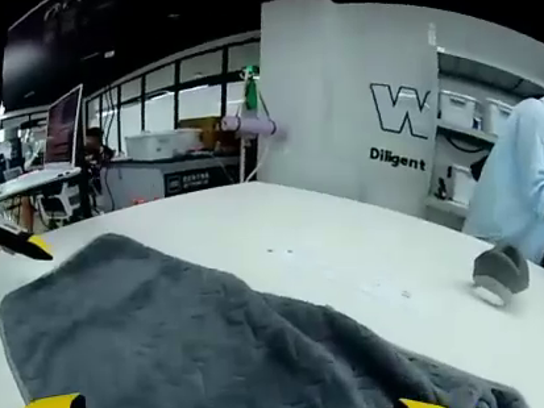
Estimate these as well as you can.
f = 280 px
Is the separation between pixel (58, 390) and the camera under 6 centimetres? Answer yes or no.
No.
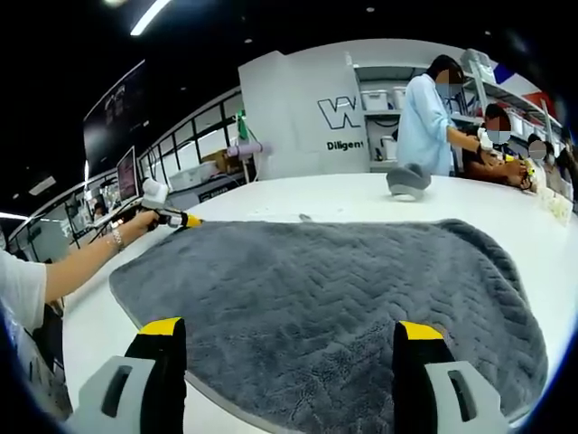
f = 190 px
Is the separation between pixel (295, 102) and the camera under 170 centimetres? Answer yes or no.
No.
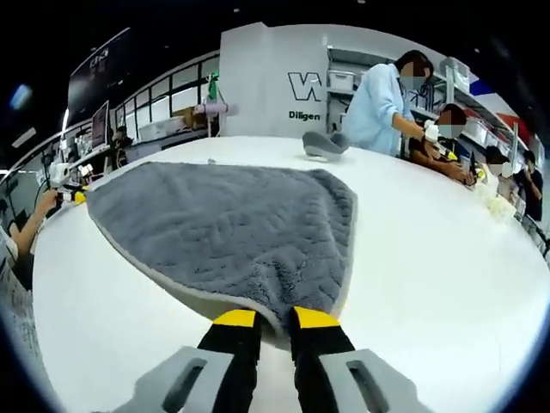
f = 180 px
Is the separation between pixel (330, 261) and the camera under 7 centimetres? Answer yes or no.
No.
